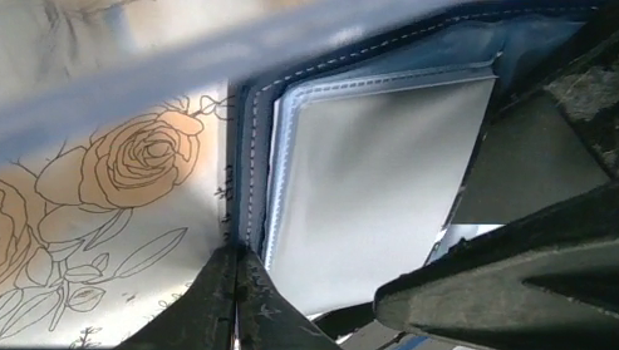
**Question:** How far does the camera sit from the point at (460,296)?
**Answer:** About 0.122 meters

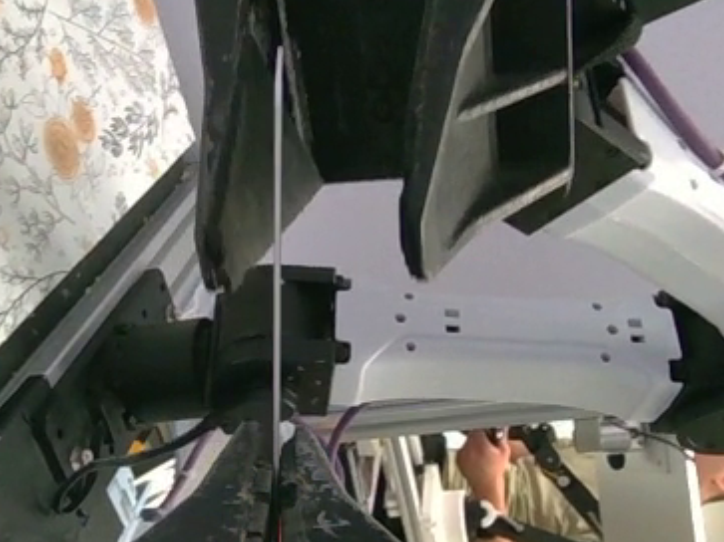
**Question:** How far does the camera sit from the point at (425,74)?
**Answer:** About 0.165 meters

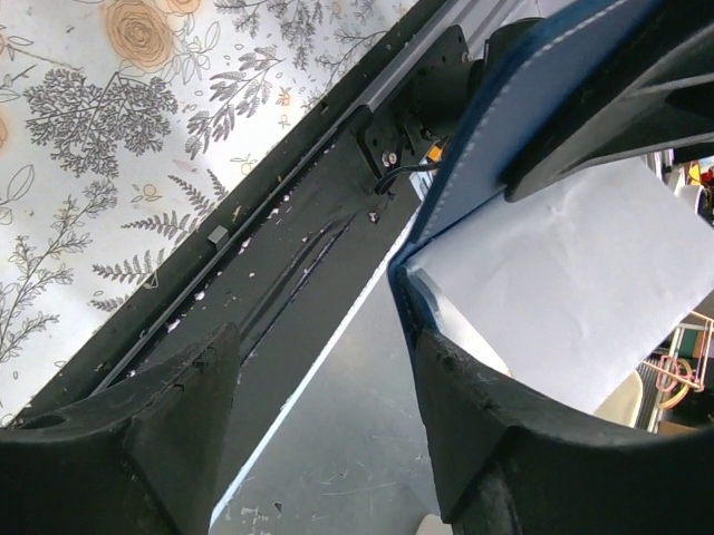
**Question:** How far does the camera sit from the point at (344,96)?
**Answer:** About 0.407 meters

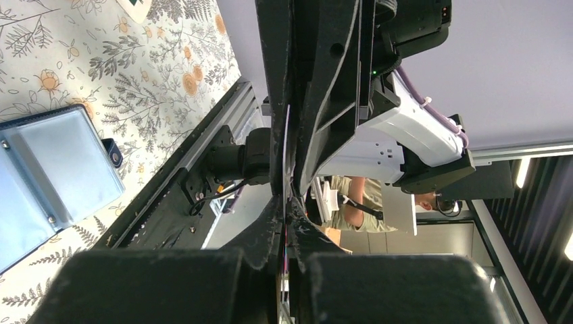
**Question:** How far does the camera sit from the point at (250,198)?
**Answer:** About 0.683 meters

